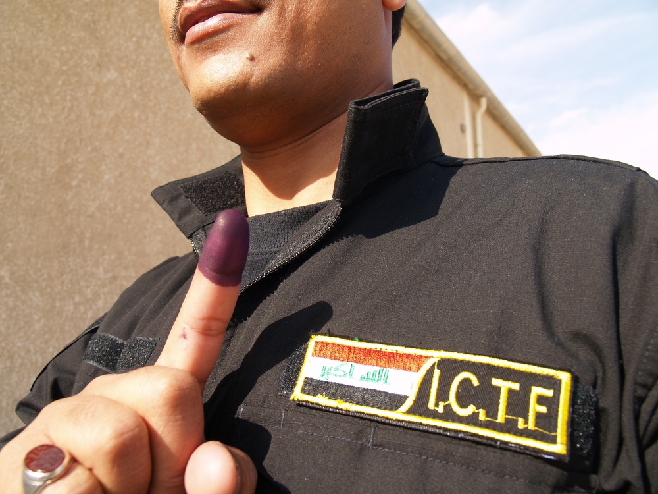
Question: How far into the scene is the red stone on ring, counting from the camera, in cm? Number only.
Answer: 25.3

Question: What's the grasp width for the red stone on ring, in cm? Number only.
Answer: 1.1

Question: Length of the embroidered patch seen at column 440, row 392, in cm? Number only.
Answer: 11.8

